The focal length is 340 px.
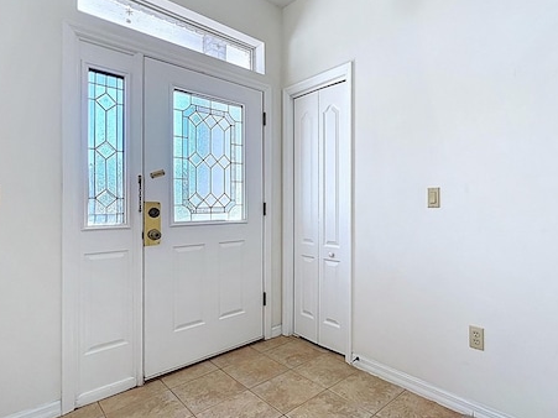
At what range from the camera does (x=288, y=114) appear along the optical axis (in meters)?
2.84

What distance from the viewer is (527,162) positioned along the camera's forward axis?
151cm

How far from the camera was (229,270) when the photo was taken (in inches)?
103

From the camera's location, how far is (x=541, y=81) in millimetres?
1461

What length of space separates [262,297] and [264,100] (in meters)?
1.59

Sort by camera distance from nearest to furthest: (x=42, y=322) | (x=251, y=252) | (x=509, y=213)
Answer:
(x=509, y=213), (x=42, y=322), (x=251, y=252)

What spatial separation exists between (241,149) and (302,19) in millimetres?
1157

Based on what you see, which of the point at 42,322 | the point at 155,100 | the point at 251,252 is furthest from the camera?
the point at 251,252

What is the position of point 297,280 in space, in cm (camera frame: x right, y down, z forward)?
(17, 59, 286)

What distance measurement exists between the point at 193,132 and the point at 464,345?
6.90 ft

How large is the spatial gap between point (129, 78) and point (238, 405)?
77.8 inches

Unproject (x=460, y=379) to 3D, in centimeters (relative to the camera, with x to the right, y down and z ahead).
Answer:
(98, 91, 178)

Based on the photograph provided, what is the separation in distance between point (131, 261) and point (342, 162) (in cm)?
151

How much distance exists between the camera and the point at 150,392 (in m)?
2.11

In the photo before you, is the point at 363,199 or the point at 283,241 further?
the point at 283,241

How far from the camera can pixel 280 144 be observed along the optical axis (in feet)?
9.46

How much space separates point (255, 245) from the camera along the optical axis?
2.76 metres

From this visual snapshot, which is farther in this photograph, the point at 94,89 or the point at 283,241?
the point at 283,241

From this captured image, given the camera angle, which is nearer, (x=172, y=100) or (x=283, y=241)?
(x=172, y=100)

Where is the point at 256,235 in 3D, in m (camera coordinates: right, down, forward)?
(-0.16, 0.21, 2.76)

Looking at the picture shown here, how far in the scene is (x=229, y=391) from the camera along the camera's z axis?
2085mm

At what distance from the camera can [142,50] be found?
2.15 m

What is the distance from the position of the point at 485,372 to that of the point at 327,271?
47.0 inches
